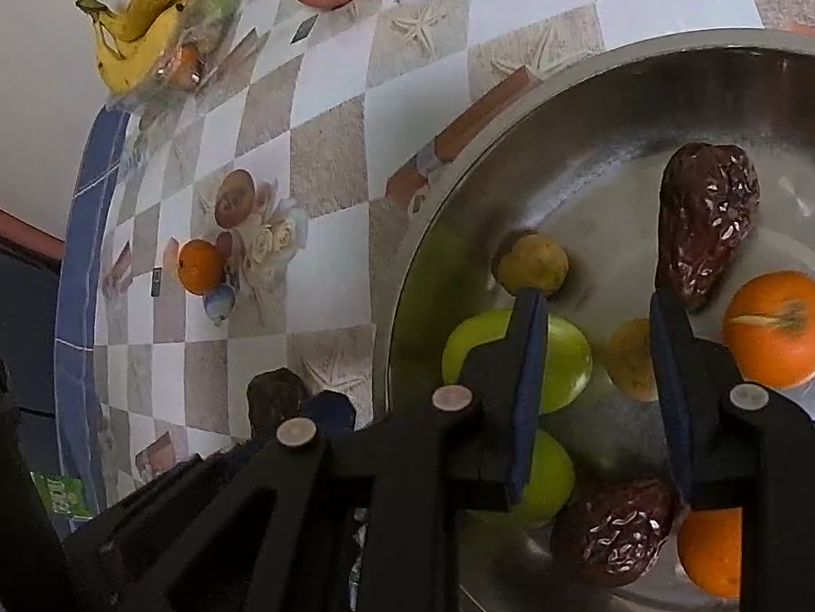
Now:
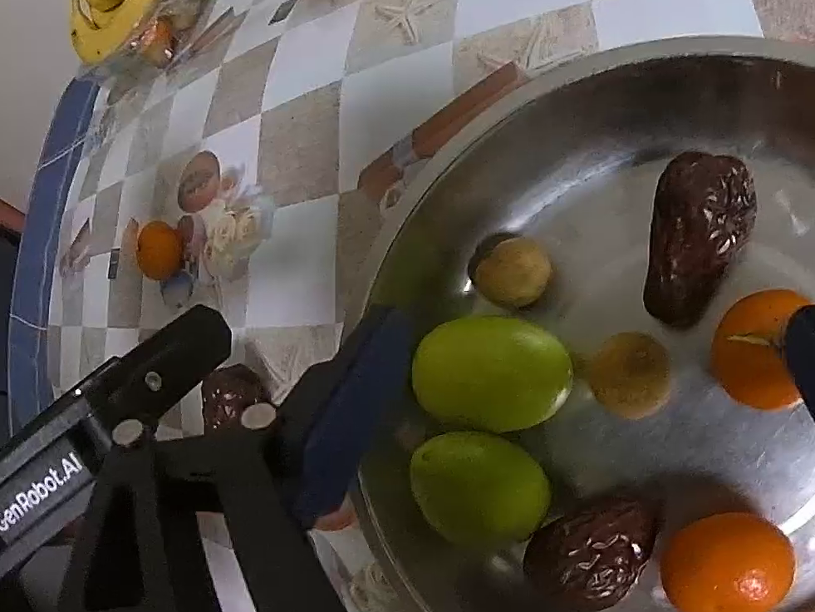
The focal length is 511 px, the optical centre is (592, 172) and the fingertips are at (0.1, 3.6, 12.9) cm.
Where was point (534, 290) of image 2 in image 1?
[553, 282]
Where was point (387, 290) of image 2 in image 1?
[416, 290]
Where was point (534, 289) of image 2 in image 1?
[553, 282]
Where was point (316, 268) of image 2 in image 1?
[350, 273]
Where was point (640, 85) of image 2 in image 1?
[644, 81]
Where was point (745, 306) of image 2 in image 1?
[752, 288]
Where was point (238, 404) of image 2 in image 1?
[283, 405]
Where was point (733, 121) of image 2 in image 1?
[736, 110]
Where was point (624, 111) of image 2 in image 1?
[630, 107]
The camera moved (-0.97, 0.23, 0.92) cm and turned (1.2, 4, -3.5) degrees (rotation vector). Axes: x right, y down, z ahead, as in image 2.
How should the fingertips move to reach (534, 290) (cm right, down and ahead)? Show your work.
In image 1: (553, 282)
Lens distortion: small
Corrected for the turn = (553, 282) rotated by (-1.2, -4, 3.5) degrees = (510, 290)
Disparity in x = 510 - 534 = -24 px
Pixels from centre = 510 - 592 = -82 px
Depth = (focal length * move right - pixels from centre * move ahead) / disparity = (511 * (-0.97) - (-82) * 0.92) / (-24) = (-495.67 - (-75.44)) / (-24) = -420.23 / (-24) = 17.5 cm
Right of the camera = (x - centre x) * depth / focal length = (534 - 592) * 17.5 / 511 = -2.0 cm
Down from the camera = (y - centre y) * depth / focal length = (290 - 172) * 17.5 / 511 = 4.0 cm
Offset = (right, down, depth) - fingertips = (-2.0, 4.0, 17.5) - (0.1, 3.6, 12.9) = (-2.1, 0.4, 4.6) cm
If I closed now, would that point be between the fingertips? no
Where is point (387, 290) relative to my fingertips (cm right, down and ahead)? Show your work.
In image 1: (416, 290)
Lens distortion: too large to triangulate
Depth by eye ≈ 16.7 cm
Right of the camera ≈ -7.3 cm
Down from the camera ≈ 4.2 cm
Offset = (right, down, depth) - fingertips = (-7.3, 4.2, 16.7) - (0.1, 3.6, 12.9) = (-7.4, 0.6, 3.8) cm
If I closed now, would that point be between the fingertips? no
